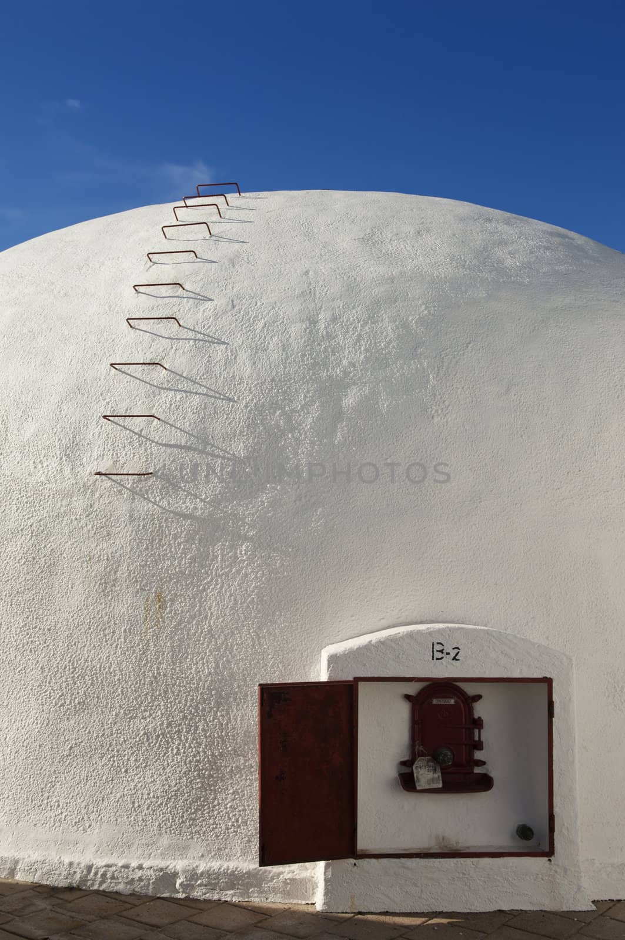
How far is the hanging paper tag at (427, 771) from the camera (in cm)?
477.3
